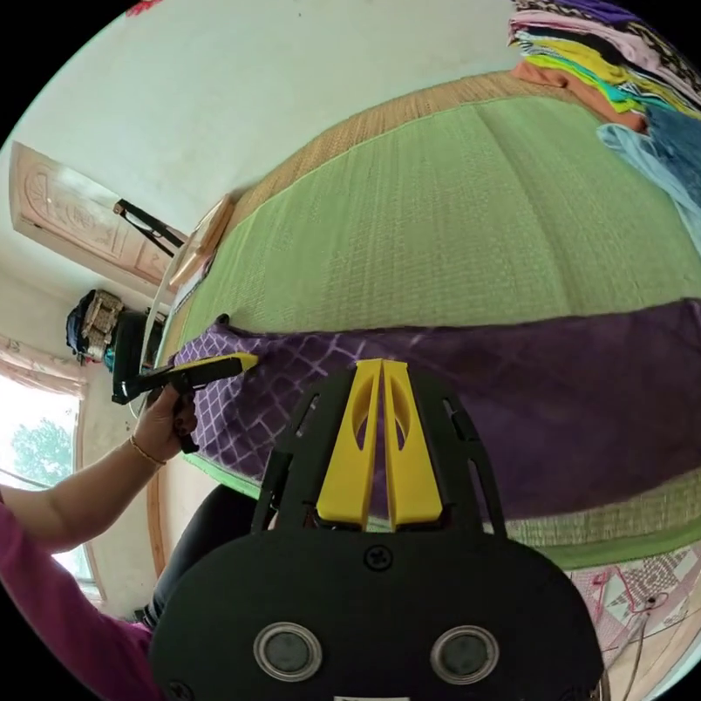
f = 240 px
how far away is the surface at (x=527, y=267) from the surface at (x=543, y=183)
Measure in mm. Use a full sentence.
A straight line from the surface at (x=543, y=183) to the surface at (x=527, y=267) would be 267 mm long.

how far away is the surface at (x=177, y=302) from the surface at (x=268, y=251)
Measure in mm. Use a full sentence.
A straight line from the surface at (x=268, y=251) to the surface at (x=177, y=302) would be 1126 mm long.

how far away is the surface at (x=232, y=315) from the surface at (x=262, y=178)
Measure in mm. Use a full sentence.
A straight line from the surface at (x=262, y=178) to the surface at (x=232, y=315) would be 1168 mm long.

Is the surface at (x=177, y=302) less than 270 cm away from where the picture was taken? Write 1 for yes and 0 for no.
1

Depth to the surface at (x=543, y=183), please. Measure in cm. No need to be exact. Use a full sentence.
The camera is separated from the surface at (x=543, y=183) by 37 cm.

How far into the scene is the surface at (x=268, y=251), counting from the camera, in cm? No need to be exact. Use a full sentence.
The camera sees the surface at (x=268, y=251) at a depth of 85 cm.

